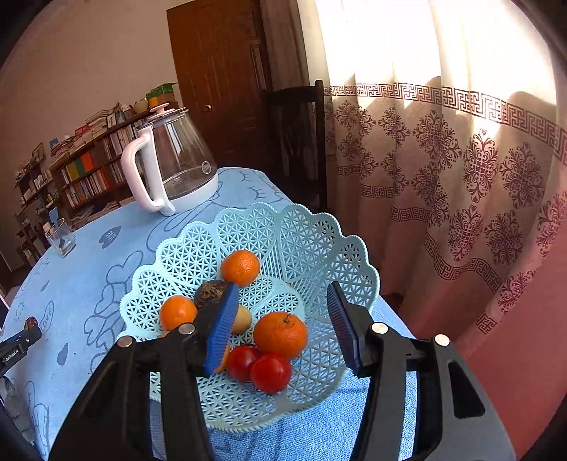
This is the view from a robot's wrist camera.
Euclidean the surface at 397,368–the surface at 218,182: 0.460 m
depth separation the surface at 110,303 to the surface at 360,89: 0.390 m
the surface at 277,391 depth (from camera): 0.111 m
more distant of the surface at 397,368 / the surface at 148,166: the surface at 148,166
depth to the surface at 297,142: 1.130 m
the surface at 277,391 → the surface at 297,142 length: 1.185 m
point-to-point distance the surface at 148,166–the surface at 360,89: 0.698 m
